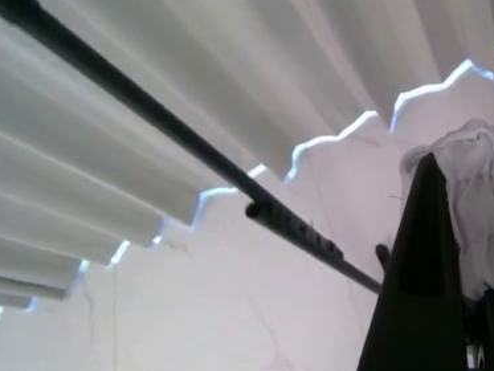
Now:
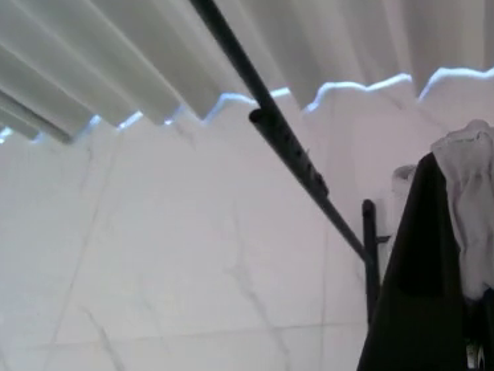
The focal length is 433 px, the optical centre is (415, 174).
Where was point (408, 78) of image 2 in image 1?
[374, 114]
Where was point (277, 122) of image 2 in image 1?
[273, 208]
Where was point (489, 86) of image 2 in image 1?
[452, 95]
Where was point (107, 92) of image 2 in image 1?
[87, 233]
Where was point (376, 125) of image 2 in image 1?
[360, 169]
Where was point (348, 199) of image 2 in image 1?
[360, 250]
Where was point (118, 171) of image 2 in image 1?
[124, 306]
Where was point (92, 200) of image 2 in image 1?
[107, 345]
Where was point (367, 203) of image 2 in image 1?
[380, 247]
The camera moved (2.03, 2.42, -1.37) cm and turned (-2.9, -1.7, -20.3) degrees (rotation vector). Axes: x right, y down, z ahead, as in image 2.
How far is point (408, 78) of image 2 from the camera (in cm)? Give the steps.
In image 1: (374, 114)
Lens distortion: small
With the camera's turn undone = (374, 114) rotated by (2.9, 1.7, 20.3) degrees = (414, 84)
Shift in x = 414 - 408 = 6 px, too small to triangulate
Depth by eye ≈ 152.3 cm
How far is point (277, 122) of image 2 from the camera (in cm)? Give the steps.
In image 1: (273, 208)
Lens distortion: small
With the camera's turn undone = (273, 208) rotated by (2.9, 1.7, 20.3) degrees = (288, 138)
Shift in y = 138 - 122 = 16 px
Pixels from centre = 138 - 174 = -36 px
Depth = (focal length * move down - pixels from centre * move ahead) / shift = (433 * 2.42 - (-36) * (-1.37)) / 16 = (1047.86 - 49.32) / 16 = 998.54 / 16 = 62.4 cm
